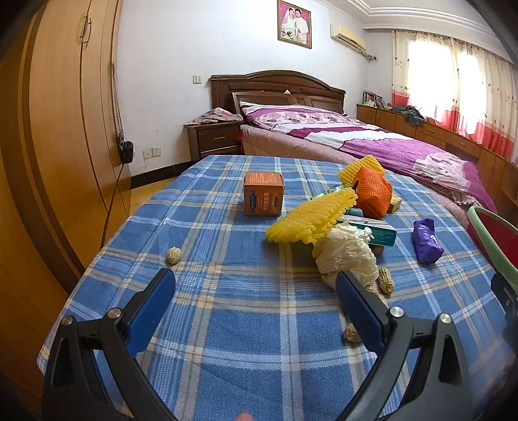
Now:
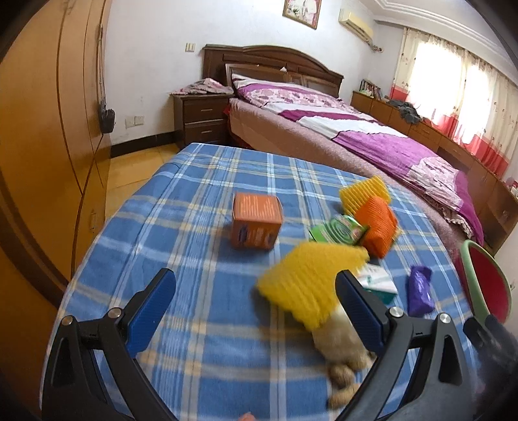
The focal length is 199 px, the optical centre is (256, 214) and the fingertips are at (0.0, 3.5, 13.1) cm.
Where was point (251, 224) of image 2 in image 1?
[258, 188]
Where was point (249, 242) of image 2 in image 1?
[259, 208]
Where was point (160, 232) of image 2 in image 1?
[184, 210]
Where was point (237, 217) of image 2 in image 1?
[246, 184]
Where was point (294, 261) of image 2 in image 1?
[296, 211]
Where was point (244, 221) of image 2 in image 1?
[252, 186]
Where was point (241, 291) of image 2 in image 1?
[253, 243]
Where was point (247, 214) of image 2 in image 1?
[255, 182]
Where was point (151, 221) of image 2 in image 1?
[177, 203]
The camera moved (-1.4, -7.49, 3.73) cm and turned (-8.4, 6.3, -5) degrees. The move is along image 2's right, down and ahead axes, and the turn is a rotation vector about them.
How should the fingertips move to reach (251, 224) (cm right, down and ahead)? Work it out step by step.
Same point in image 1: (258, 188)
Lens distortion: small
Without the rotation = (258, 188) rotated by (8.4, -6.3, 5) degrees = (239, 157)
Shift in y = 157 − 224 = -67 px
Pixels from centre = 157 − 214 = -57 px
Depth = (focal length × move down − pixels from centre × move ahead) ÷ shift = (199 × (-7.49) − (-57) × 3.73) ÷ (-67) = (-1490.51 − (-212.61)) ÷ (-67) = -1277.9 ÷ (-67) = 19.1 cm
Right of the camera = (x − centre x) × depth ÷ focal length = (251 − 256) × 19.1 ÷ 199 = -0.5 cm
Down from the camera = (y − centre y) × depth ÷ focal length = (224 − 214) × 19.1 ÷ 199 = 1.0 cm
From the fingertips = (right, down, depth) − fingertips = (-0.5, 1.0, 19.1) − (0.0, 3.5, 13.1) = (-0.5, -2.5, 6.0) cm
Is that point where the fingertips would close? no
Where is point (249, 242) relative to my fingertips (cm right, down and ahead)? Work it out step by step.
Same point in image 1: (259, 208)
Lens distortion: small
Without the rotation = (259, 208) rotated by (8.4, -6.3, 5) degrees = (239, 178)
Shift in y = 178 − 242 = -64 px
Pixels from centre = 178 − 214 = -36 px
Depth = (focal length × move down − pixels from centre × move ahead) ÷ shift = (199 × (-7.49) − (-36) × 3.73) ÷ (-64) = (-1490.51 − (-134.28)) ÷ (-64) = -1356.23 ÷ (-64) = 21.2 cm
Right of the camera = (x − centre x) × depth ÷ focal length = (249 − 256) × 21.2 ÷ 199 = -0.7 cm
Down from the camera = (y − centre y) × depth ÷ focal length = (242 − 214) × 21.2 ÷ 199 = 3.0 cm
From the fingertips = (right, down, depth) − fingertips = (-0.7, 3.0, 21.2) − (0.0, 3.5, 13.1) = (-0.7, -0.5, 8.1) cm
Is that point where the fingertips would close? no
